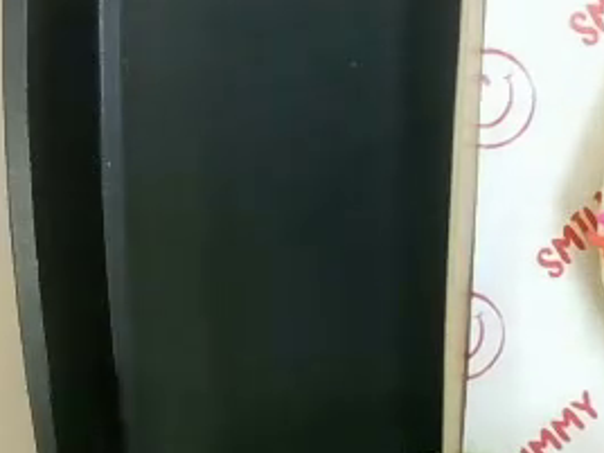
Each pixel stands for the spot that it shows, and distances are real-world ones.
The point at (393, 442) and the point at (197, 52) sit about 8.6cm from each other.
From the viewpoint of this photo, the point at (271, 41) is 14.9cm away.
The image puts the point at (50, 95) at a depth of 14.1cm.
The distance between the lens and the point at (224, 449) is 16.1cm.
Along the camera's viewing axis, the point at (393, 442) is 16.1cm out.
Along the camera's viewing axis, the point at (1, 165) is 14.9cm out.
The distance between the camera and the point at (379, 91) comes out to 15.1cm.
Measured from the camera, the point at (197, 52) is 14.9cm away.
